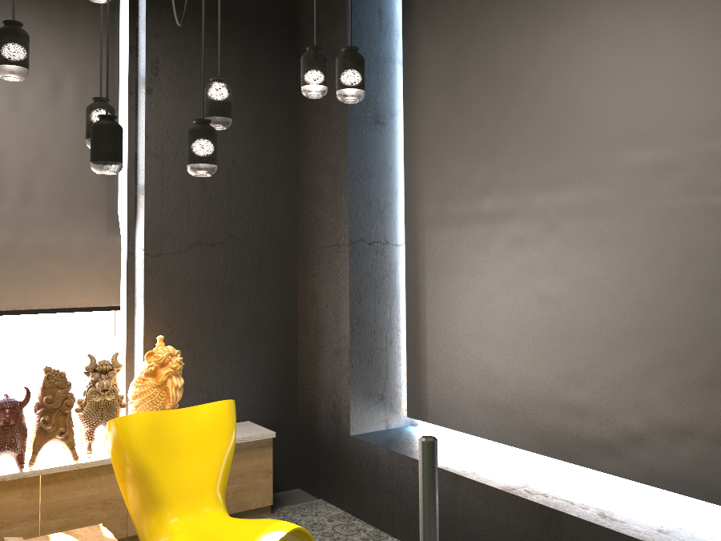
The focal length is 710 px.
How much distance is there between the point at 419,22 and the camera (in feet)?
15.1

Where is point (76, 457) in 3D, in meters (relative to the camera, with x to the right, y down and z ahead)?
(-1.53, 1.00, 3.90)

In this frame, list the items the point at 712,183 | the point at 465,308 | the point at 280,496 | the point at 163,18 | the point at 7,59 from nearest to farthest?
the point at 7,59, the point at 712,183, the point at 465,308, the point at 163,18, the point at 280,496

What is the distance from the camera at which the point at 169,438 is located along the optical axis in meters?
3.53

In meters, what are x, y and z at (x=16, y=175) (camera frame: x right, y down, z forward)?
(-2.10, -0.58, 4.30)

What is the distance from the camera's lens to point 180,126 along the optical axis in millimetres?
4635

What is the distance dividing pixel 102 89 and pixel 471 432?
10.4 feet

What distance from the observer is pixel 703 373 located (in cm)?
305

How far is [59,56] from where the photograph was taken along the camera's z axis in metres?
4.42

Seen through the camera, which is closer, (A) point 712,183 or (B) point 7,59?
(B) point 7,59

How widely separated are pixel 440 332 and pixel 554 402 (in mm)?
958

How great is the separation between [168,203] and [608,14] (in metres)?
2.86

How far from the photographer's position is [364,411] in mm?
4635

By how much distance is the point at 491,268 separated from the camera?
13.4ft

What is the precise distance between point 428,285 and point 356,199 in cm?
73

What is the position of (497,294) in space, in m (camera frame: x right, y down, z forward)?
(0.78, 0.14, 4.06)

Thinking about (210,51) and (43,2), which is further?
(210,51)

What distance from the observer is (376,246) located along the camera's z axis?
15.4 feet

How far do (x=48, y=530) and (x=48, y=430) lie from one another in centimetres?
53

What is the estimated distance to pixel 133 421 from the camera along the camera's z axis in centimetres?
341

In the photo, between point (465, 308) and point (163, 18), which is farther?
point (163, 18)

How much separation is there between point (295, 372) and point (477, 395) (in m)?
1.47

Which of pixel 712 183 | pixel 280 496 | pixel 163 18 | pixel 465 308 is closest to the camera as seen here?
pixel 712 183
